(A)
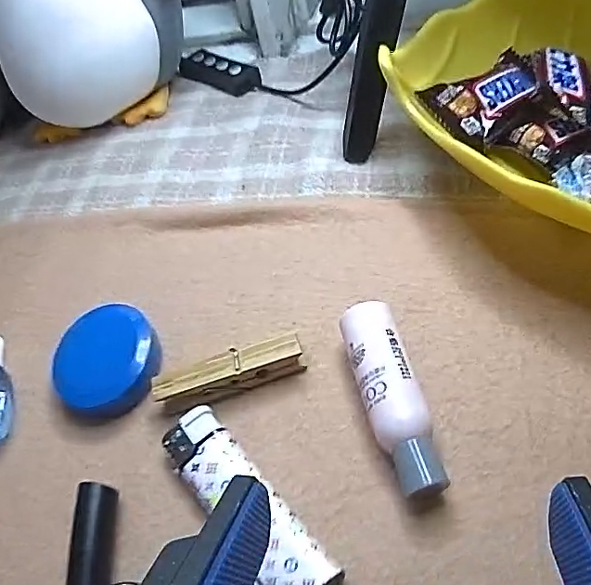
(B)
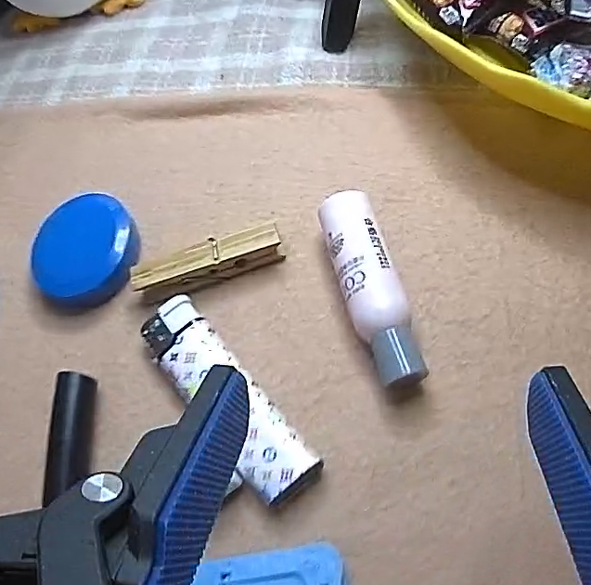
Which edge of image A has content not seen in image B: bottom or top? top
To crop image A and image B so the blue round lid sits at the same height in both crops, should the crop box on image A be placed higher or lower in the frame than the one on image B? lower
